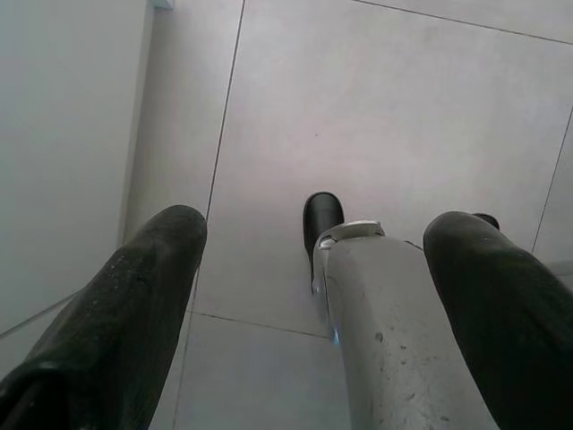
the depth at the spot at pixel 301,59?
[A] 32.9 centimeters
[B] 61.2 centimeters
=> B
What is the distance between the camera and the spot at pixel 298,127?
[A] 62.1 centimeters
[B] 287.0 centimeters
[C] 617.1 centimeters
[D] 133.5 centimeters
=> A
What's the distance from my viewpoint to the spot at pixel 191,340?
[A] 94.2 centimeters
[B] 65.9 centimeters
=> B
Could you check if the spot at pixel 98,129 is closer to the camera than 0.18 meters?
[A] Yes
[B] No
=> B
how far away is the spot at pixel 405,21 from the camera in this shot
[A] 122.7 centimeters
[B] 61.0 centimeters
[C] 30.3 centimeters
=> B
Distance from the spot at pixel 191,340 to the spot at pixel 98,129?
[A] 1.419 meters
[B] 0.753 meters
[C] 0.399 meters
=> C
